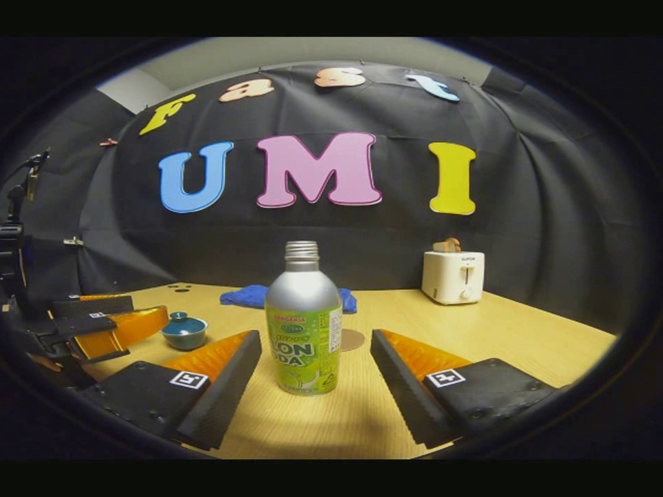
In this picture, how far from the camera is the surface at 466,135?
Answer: ~0.565 m
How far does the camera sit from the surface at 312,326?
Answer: ~0.156 m
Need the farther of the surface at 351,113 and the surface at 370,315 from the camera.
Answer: The surface at 351,113
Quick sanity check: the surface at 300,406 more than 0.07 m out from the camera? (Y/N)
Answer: Y
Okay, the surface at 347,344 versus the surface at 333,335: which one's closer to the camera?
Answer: The surface at 333,335
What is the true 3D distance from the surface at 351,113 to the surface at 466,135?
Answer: ~0.409 m
